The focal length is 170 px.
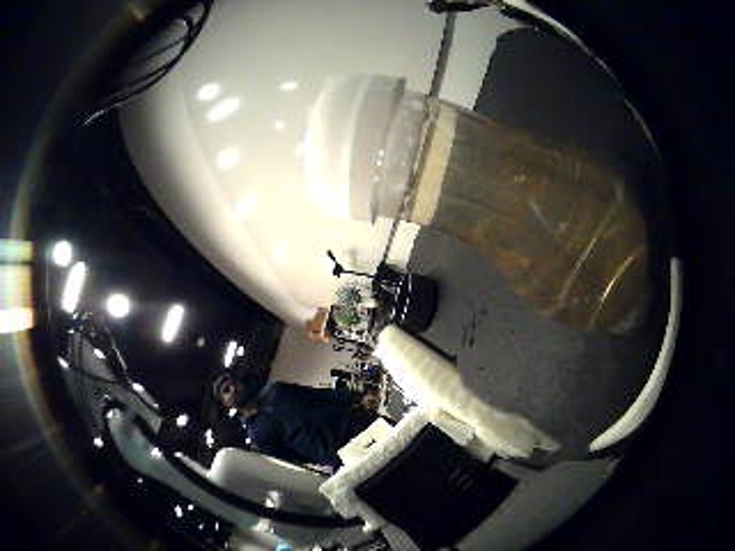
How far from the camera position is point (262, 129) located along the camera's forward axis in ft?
2.06

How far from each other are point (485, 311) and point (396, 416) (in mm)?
496

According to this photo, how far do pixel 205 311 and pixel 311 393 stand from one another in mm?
3455

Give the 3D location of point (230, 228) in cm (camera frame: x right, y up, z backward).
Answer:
(-134.8, 41.7, -146.0)

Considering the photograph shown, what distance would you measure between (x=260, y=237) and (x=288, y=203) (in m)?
0.64

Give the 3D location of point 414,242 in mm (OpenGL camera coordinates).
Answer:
(278, 177, -1080)

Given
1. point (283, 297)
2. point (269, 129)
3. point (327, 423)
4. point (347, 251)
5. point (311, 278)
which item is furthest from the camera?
point (283, 297)

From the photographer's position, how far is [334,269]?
1.38 metres

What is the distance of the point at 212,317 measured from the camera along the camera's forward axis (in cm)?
293.3

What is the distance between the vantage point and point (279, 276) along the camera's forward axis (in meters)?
2.11

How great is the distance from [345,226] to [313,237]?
31.5cm

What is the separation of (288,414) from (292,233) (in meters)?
1.21

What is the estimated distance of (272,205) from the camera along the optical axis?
42.88 inches

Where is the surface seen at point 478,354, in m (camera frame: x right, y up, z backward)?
(0.182, -0.139, -0.253)

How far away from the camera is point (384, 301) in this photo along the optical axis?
5.375 feet

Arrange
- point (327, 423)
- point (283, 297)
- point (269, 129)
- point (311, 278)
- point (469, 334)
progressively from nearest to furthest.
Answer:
point (469, 334) < point (269, 129) < point (327, 423) < point (311, 278) < point (283, 297)

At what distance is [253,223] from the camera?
4.275 ft

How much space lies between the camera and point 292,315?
3.79m

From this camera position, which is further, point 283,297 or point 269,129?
point 283,297

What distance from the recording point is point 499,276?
0.26 m

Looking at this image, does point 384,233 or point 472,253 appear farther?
point 384,233

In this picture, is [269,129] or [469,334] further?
[269,129]

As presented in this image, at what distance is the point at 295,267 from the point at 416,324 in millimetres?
1577
